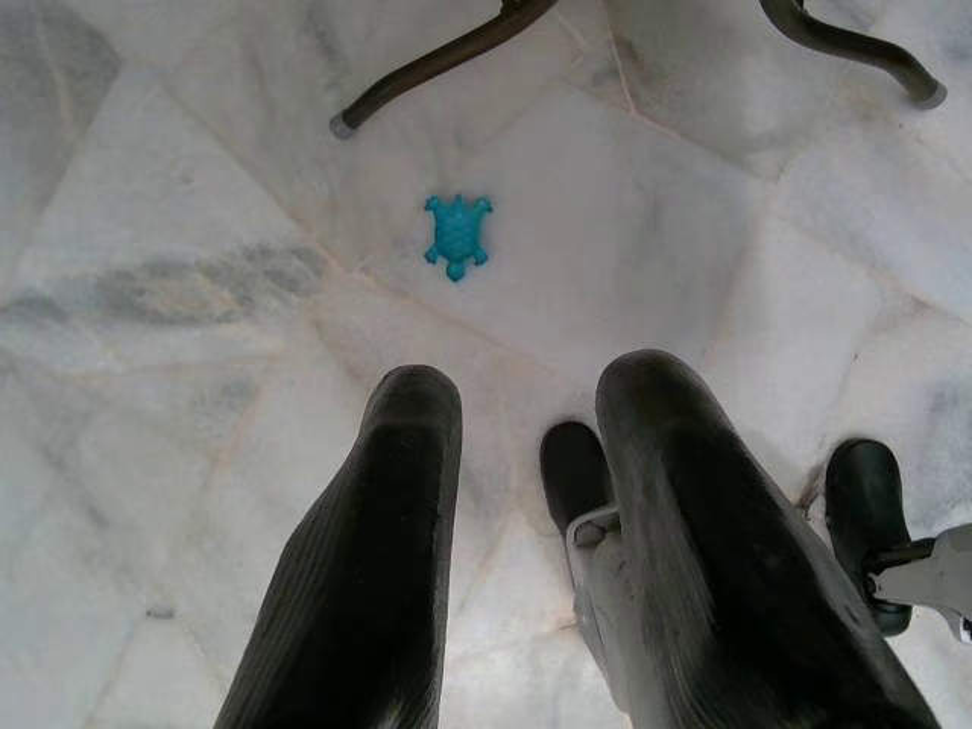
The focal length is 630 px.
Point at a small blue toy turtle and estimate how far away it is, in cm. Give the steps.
Location: (454, 234)
Edge pixels: (459, 196), (459, 280)
Size in the image = 280 − 196 = 84 px
True size ≈ 8.7 cm
Distance from the camera = focal length × true size / size in the image = 630 × 8.7 / 84 = 65.2 cm
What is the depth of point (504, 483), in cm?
65.5
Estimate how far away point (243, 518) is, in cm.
67.0
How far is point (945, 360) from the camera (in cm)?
64.7
